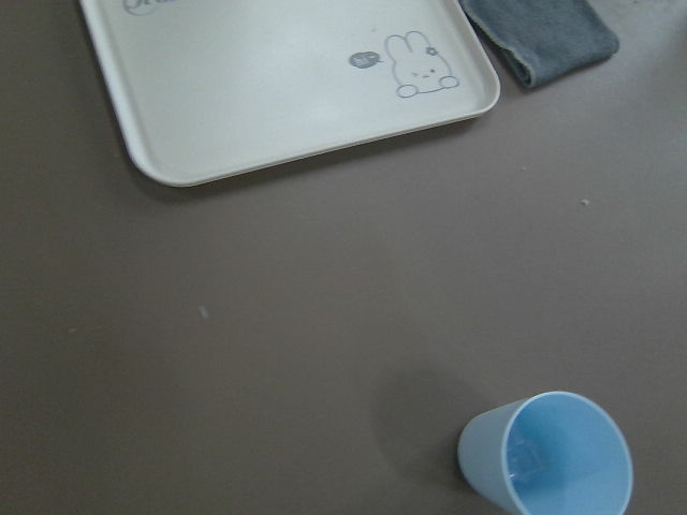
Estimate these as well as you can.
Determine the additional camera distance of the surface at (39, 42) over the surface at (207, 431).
Approx. 59 mm.
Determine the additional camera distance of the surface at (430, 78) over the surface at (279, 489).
Approx. 116 mm.
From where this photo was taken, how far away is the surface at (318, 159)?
Approx. 391 mm.
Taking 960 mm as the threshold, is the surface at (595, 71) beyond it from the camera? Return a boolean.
False
